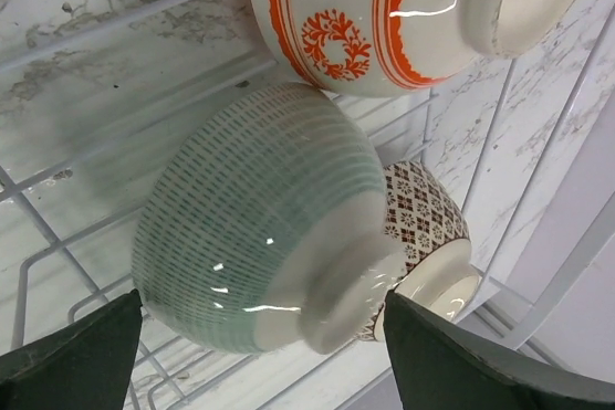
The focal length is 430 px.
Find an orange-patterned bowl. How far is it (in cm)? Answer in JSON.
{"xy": [362, 37], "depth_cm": 12.2}
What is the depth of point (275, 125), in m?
0.134
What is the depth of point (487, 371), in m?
0.082
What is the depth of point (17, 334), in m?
0.195
